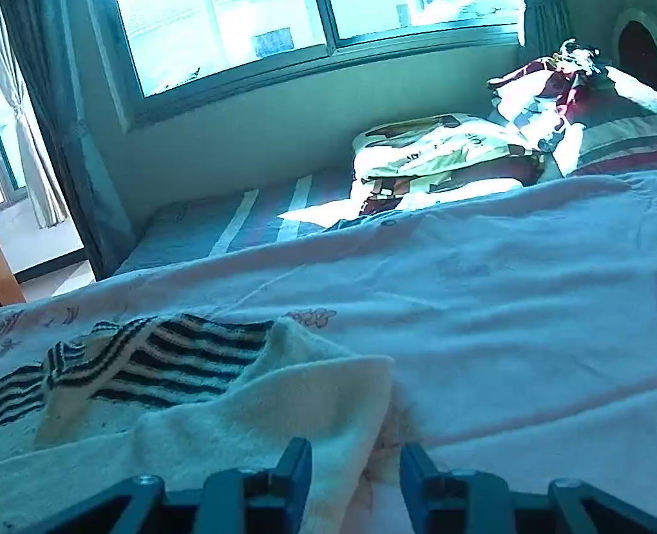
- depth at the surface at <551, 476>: 6.8 inches.
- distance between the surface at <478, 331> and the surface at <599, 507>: 8.4 inches.
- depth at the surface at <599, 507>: 2.8 inches.
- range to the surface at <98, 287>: 18.5 inches.
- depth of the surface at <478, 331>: 11.0 inches.
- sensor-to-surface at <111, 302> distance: 17.5 inches.
